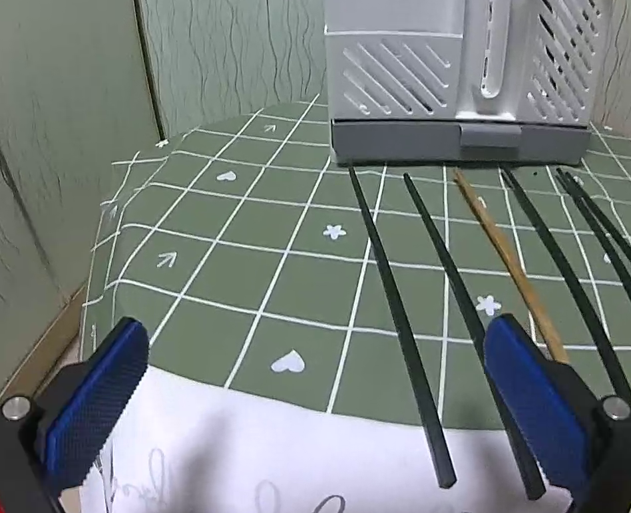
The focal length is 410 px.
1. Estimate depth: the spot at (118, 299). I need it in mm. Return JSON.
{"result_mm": 223}
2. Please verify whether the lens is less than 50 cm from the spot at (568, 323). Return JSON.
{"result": true}
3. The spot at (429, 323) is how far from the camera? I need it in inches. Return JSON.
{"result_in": 8}
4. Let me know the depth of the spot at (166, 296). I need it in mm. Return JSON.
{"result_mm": 225}
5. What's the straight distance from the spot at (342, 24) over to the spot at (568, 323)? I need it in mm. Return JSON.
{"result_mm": 257}
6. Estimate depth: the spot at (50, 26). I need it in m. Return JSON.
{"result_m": 0.52}
